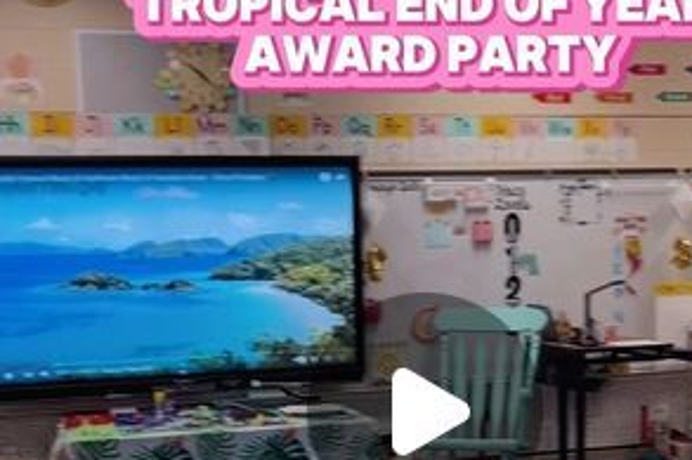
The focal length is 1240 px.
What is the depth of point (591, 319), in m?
7.309
